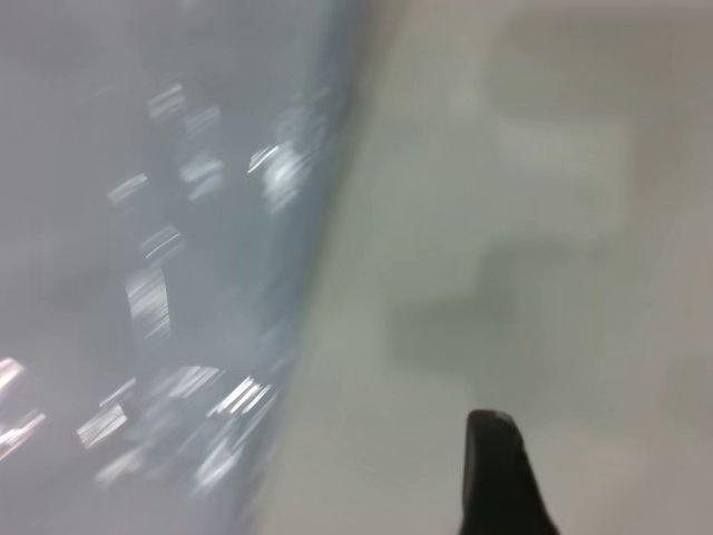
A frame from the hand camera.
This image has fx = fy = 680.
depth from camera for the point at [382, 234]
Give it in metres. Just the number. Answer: 0.198
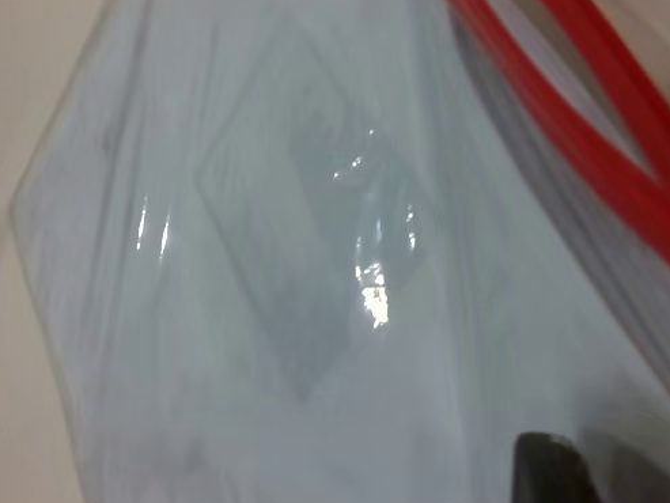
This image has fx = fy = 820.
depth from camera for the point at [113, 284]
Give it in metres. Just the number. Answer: 0.316
